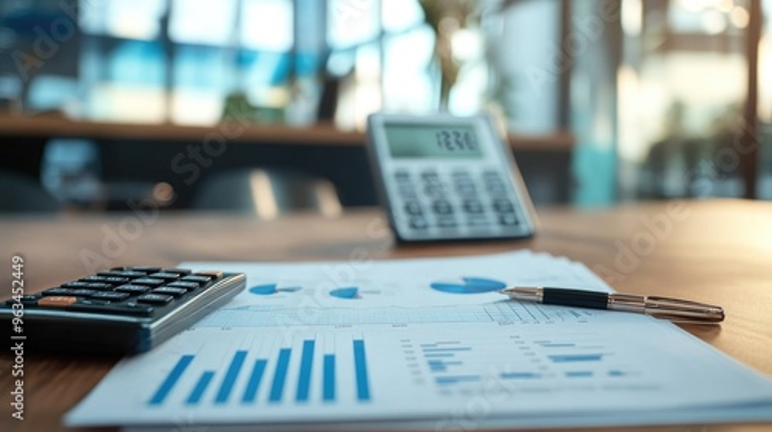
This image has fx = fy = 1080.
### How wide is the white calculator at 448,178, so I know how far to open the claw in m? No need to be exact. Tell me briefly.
Something like 0.13 meters.

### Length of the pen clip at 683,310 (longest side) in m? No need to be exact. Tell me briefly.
0.04 meters or so.

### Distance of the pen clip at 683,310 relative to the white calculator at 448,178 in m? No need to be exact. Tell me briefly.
It's about 0.43 meters.

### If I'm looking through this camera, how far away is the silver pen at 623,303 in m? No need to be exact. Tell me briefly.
About 0.58 meters.

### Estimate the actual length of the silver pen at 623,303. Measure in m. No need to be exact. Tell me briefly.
My estimate is 0.12 meters.

